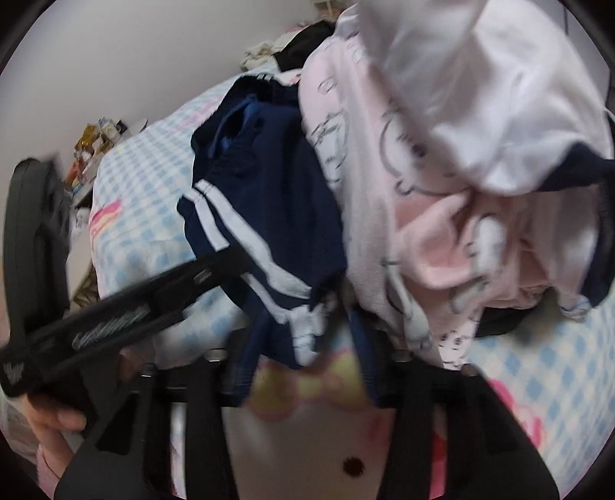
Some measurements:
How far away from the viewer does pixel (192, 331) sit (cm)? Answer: Around 17.5 cm
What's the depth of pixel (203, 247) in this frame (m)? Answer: Around 0.156 m
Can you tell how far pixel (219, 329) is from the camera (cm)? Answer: Around 17.5 cm
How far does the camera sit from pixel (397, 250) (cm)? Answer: Around 8.4 cm
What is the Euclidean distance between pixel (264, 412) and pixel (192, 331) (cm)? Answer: Around 9.2 cm
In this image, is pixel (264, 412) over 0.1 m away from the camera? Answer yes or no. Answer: Yes
